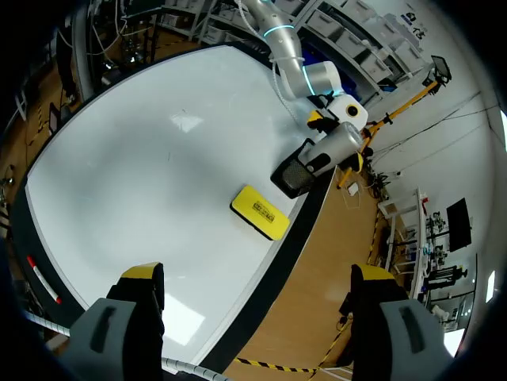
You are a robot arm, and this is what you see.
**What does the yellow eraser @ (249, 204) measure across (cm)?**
5.3 cm.

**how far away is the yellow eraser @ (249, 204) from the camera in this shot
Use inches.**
11.4 in.

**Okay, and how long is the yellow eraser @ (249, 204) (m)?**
0.110 m.

